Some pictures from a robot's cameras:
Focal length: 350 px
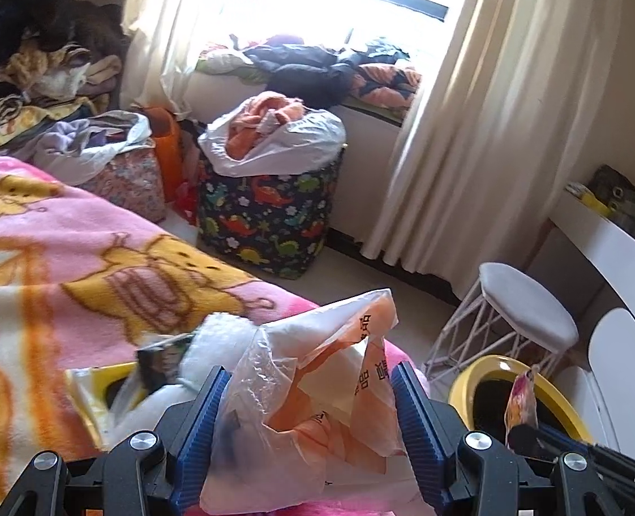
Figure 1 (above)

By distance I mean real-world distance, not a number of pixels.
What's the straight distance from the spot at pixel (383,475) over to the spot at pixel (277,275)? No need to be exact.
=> around 49 inches
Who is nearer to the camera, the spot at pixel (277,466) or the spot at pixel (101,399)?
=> the spot at pixel (277,466)
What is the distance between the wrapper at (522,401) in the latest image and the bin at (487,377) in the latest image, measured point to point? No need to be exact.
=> around 7 inches
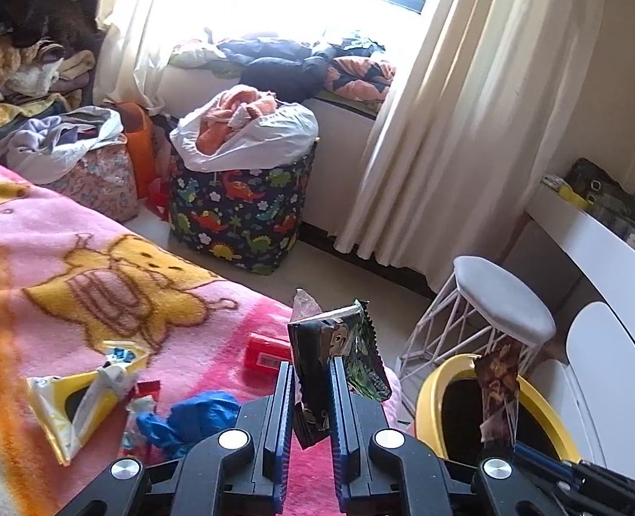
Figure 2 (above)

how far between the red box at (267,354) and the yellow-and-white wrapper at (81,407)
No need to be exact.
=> around 7 inches
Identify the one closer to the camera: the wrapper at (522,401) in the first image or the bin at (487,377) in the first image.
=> the wrapper
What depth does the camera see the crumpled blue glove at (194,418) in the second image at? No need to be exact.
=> around 8 inches
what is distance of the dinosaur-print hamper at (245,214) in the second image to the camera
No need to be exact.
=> around 45 inches
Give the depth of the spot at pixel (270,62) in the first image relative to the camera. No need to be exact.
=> around 56 inches
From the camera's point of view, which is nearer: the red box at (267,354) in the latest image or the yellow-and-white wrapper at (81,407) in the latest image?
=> the yellow-and-white wrapper
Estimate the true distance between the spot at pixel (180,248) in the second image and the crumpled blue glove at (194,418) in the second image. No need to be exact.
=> around 46 inches
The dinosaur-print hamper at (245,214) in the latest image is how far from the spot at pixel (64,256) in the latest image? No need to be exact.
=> around 33 inches
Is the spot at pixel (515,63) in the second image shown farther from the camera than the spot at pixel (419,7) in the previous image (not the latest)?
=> no
